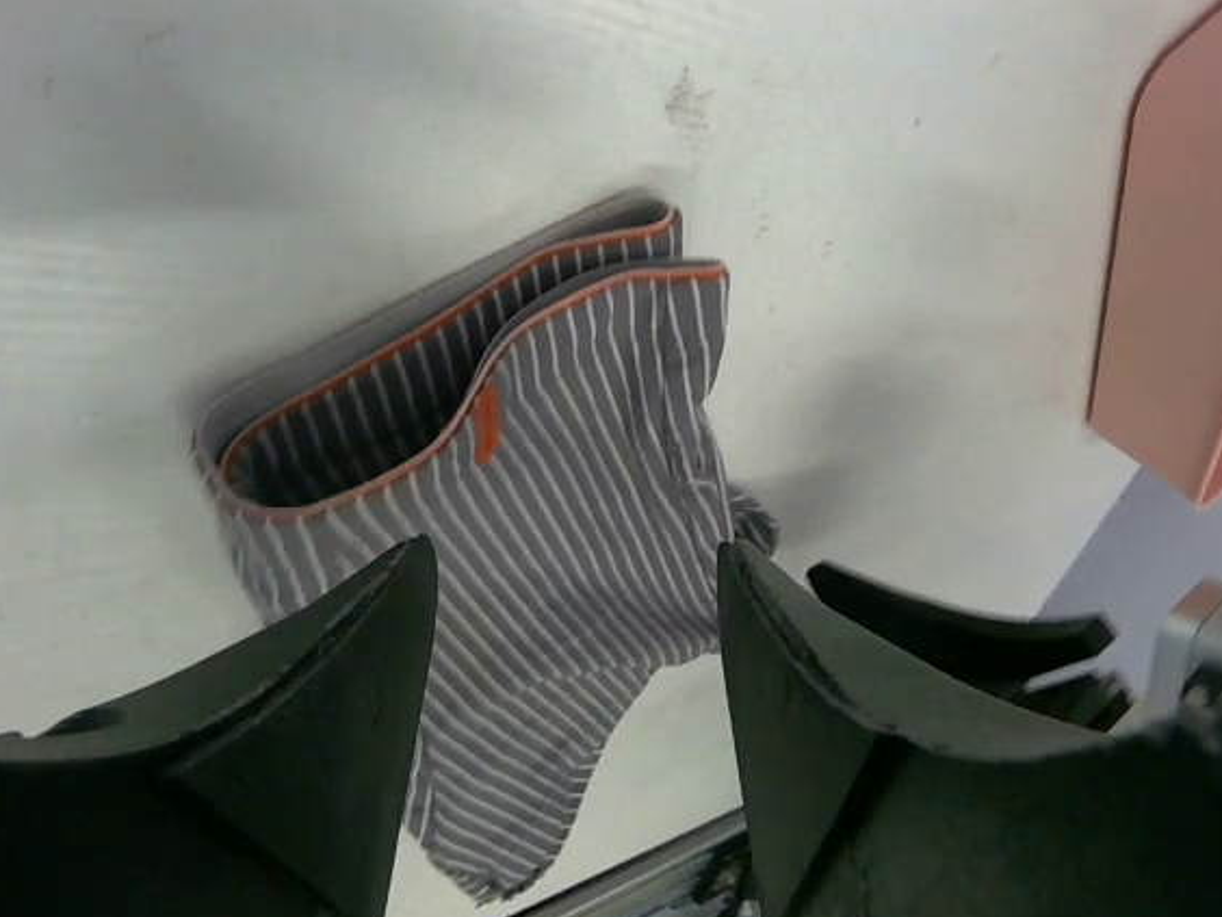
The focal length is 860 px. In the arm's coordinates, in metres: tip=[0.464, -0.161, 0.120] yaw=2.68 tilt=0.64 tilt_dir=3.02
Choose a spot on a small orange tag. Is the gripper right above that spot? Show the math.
Small orange tag: at (490, 402)
Where the gripper would land: (364, 315)
Error right in the picture ~ 0.020 m
Error up in the picture ~ -0.019 m
Picture right, in the arm's axes = (cos(yaw), sin(yaw)) = (cos(2.68), sin(2.68)) = (-0.895, 0.445)
Picture up, in the arm's axes = (-sin(yaw), cos(yaw)) = (-0.445, -0.895)
Move = error right * picture right + error up * picture up = 0.020 * (-0.895, 0.445) + (-0.019) * (-0.445, -0.895) = (-0.009, 0.026) m
Target = tip + move = (0.464, -0.161) + (-0.009, 0.026) = (0.455, -0.135) m
Length of the move = sqrt((-0.009)**2 + 0.026**2) = 0.028 m
Lined up (within 0.02 m)? 0.028 >= 0.02, so no
